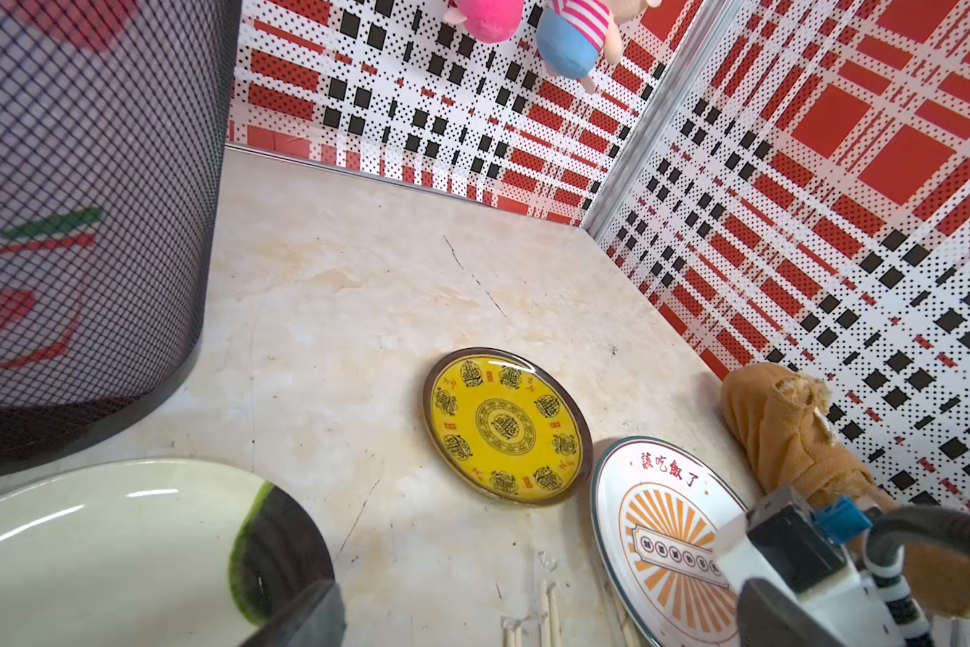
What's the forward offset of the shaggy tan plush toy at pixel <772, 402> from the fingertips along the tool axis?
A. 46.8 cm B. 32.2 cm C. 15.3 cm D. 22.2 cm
B
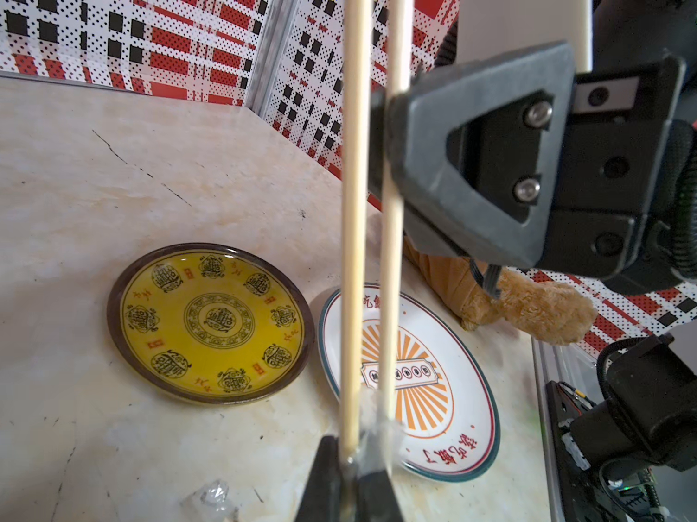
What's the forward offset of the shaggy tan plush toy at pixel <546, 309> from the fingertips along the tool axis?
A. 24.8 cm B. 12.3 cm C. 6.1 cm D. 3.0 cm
A
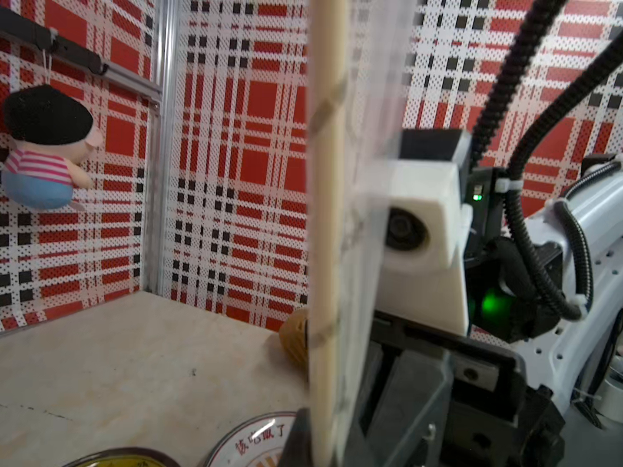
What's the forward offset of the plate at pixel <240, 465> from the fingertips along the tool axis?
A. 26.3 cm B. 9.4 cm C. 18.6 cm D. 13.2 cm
D
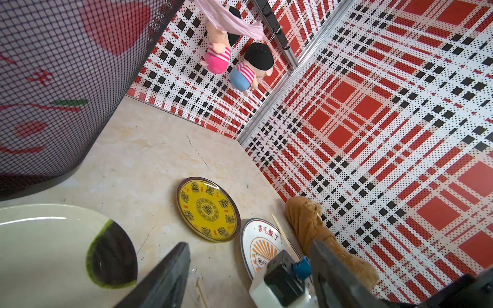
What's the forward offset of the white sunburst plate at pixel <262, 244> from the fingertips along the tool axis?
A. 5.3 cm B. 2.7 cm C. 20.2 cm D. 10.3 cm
C
